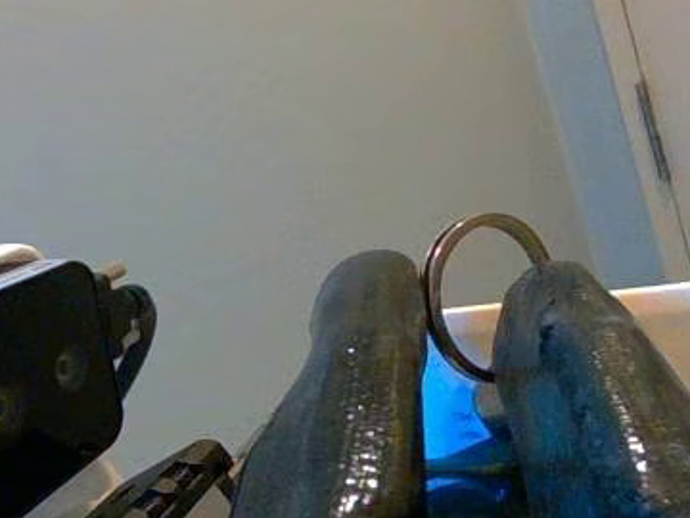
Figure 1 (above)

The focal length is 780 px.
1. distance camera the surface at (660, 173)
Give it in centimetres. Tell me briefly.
About 87.6 centimeters.
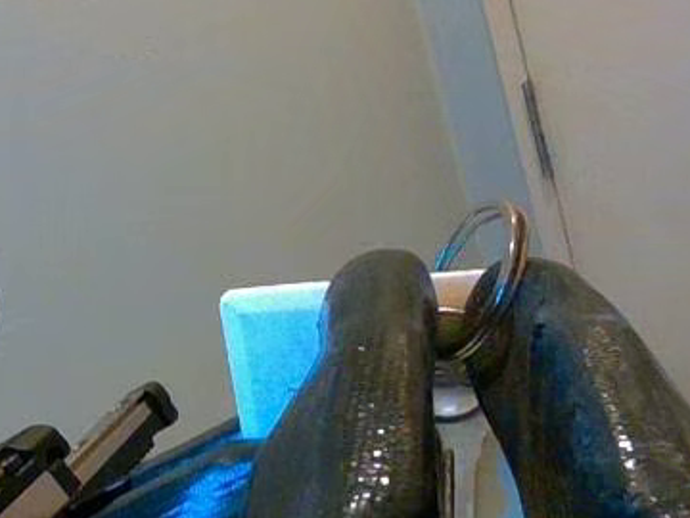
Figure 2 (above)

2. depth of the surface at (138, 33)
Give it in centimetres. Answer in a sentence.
Its depth is about 69.6 centimeters.
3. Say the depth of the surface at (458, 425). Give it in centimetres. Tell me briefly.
Approximately 9.3 centimeters.
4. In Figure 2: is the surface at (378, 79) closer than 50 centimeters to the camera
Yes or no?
no
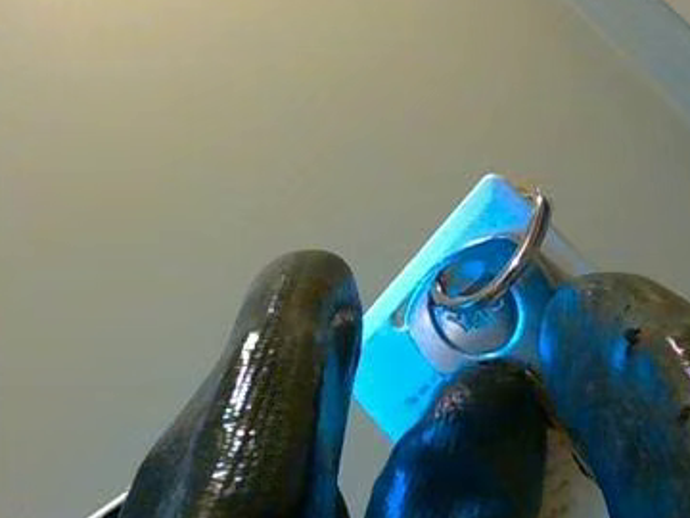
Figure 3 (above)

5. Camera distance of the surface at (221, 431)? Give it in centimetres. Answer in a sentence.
I'd estimate 6.5 centimeters.
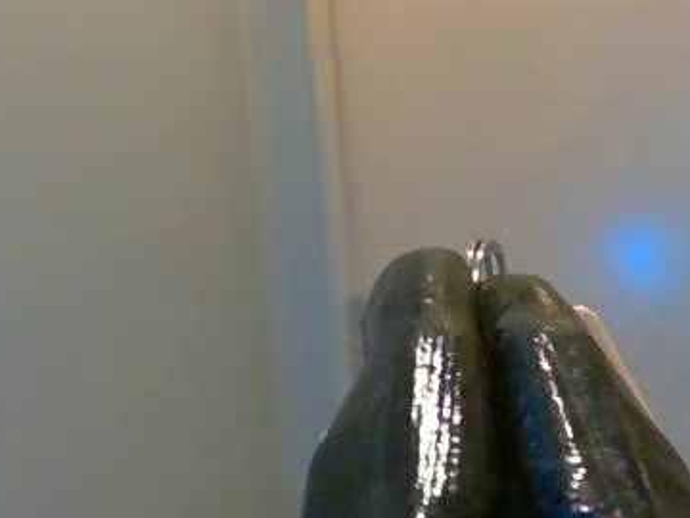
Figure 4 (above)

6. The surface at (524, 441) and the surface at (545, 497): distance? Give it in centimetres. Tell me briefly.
Approximately 0.5 centimeters.
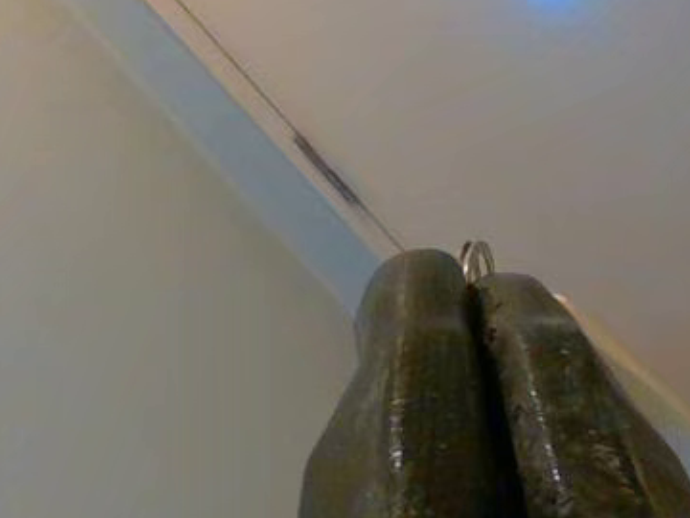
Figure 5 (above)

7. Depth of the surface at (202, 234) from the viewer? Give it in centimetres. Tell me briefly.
Estimated at 92.9 centimeters.
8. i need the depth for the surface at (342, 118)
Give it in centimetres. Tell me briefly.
About 99.2 centimeters.
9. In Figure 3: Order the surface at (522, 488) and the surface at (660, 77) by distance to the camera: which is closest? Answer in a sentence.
The surface at (522, 488) is closest.
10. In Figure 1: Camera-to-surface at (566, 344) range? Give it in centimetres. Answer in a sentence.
I'd say 7.3 centimeters.
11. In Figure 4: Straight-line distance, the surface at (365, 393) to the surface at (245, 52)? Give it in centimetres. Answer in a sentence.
It comes to 89.1 centimeters.
